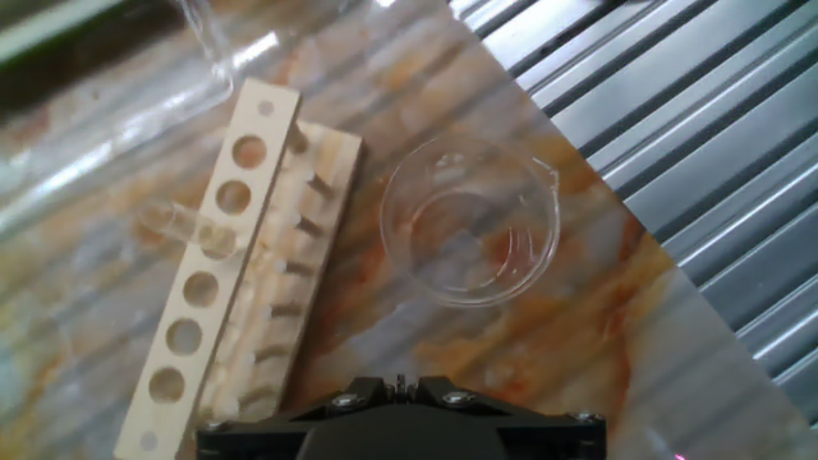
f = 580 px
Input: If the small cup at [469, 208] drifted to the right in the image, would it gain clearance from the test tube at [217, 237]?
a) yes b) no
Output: a
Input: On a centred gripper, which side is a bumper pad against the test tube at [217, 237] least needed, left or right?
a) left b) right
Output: b
